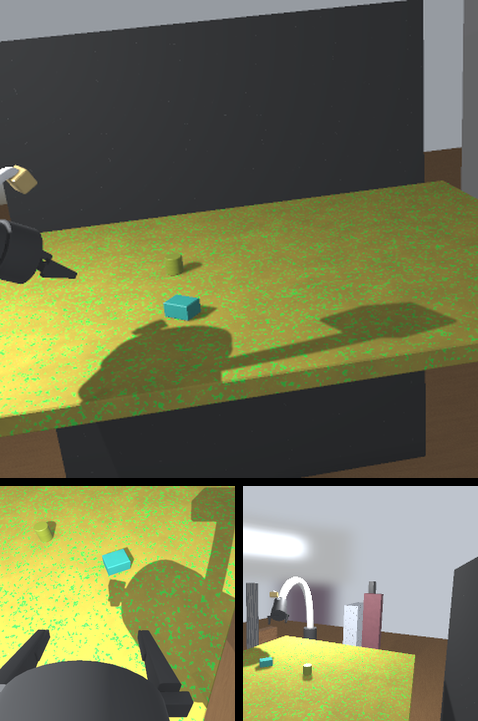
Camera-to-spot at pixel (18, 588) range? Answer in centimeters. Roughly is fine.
30 centimeters

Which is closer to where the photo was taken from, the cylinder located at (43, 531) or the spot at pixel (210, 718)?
the cylinder located at (43, 531)

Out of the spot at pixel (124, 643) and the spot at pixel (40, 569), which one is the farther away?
the spot at pixel (40, 569)

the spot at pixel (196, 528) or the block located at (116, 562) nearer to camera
the block located at (116, 562)

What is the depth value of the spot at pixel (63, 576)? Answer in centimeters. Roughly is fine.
31 centimeters

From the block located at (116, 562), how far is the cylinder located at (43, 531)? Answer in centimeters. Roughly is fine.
18 centimeters

